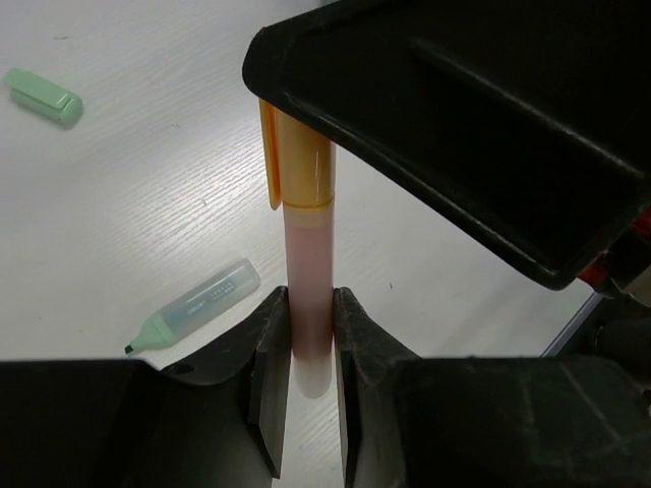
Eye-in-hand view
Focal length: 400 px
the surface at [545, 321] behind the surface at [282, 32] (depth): 28.9 centimetres.
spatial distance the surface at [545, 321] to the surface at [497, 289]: 5.8 centimetres.
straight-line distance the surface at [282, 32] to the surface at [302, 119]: 1.8 centimetres.
